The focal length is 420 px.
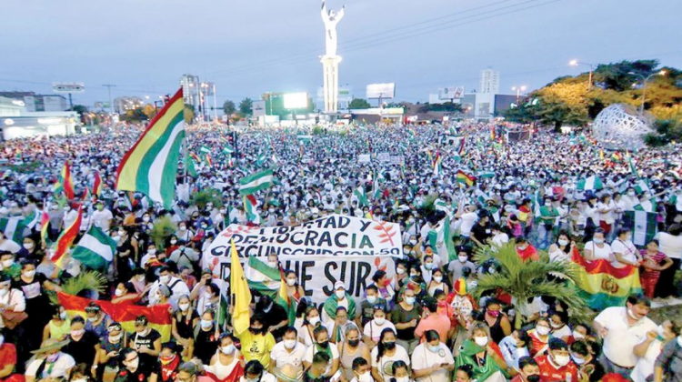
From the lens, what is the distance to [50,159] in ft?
95.0

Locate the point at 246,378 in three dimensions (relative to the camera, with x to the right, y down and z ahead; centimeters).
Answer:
(-88, 175, 390)

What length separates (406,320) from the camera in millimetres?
5141

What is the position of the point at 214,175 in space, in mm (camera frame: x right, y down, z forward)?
(-5582, -660, 18422)

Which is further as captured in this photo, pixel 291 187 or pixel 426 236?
pixel 291 187

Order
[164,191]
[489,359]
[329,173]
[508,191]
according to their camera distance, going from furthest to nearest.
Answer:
[329,173]
[508,191]
[164,191]
[489,359]

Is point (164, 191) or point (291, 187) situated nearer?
point (164, 191)

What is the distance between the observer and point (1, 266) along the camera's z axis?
577 cm

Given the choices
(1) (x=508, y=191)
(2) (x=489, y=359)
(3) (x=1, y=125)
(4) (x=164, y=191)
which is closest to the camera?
(2) (x=489, y=359)

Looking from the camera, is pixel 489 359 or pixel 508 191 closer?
pixel 489 359

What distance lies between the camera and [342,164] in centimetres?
2448

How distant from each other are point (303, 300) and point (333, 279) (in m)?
0.86

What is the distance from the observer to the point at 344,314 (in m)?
4.84

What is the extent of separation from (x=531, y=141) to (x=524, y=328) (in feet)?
123

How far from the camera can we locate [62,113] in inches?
2689

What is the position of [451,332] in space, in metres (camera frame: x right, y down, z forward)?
(1.34, 1.71, 5.06)

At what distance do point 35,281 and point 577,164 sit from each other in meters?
23.1

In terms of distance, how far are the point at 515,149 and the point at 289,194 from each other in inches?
885

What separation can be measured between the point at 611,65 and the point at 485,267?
57794 mm

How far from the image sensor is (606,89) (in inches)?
1978

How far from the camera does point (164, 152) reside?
6148 millimetres

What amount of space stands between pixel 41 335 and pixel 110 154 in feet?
86.3

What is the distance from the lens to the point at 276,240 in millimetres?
6973
